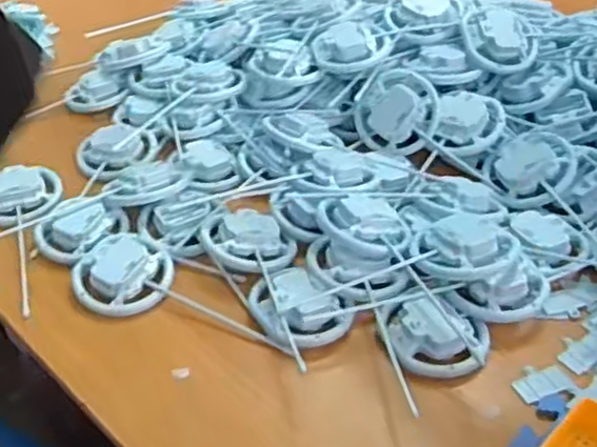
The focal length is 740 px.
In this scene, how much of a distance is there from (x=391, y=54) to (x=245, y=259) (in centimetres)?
42.1

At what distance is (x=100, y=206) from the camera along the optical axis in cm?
85.7

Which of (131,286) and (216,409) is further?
(131,286)

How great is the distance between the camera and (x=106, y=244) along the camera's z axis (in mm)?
800

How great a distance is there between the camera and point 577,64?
3.354ft

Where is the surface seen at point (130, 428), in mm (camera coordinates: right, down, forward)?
(-154, 186, 659)

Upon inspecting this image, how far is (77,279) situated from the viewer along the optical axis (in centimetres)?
77.6

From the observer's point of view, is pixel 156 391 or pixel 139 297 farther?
pixel 139 297

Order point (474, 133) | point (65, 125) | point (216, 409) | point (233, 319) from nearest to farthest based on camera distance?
point (216, 409), point (233, 319), point (474, 133), point (65, 125)

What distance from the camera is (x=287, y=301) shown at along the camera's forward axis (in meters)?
0.74

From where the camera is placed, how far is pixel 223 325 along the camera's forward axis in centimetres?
75.0

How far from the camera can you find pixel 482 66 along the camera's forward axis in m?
1.01

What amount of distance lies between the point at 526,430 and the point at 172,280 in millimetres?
380

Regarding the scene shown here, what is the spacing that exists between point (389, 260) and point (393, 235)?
0.03m

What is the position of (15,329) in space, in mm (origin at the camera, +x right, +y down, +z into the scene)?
(-297, 111, 750)

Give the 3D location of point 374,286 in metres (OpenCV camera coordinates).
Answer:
(0.078, 0.066, 0.783)

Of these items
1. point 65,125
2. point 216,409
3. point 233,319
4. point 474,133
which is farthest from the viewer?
point 65,125

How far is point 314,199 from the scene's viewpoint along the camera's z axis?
843 mm

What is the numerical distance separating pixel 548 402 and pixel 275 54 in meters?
0.56

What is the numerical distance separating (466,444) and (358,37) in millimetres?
556

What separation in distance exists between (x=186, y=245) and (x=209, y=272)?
48 mm

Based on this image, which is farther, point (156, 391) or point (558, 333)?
point (558, 333)

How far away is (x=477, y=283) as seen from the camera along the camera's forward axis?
761 mm
